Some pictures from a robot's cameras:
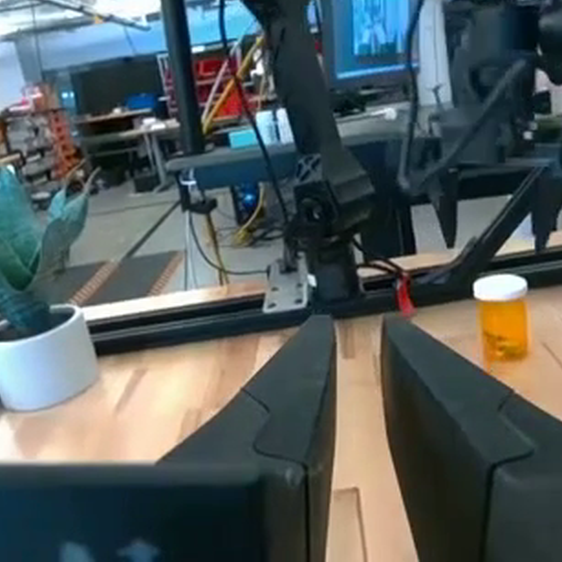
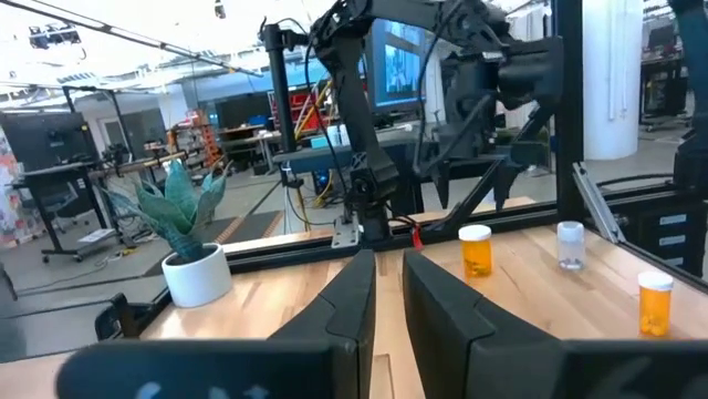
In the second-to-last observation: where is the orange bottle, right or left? right
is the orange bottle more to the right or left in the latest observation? right
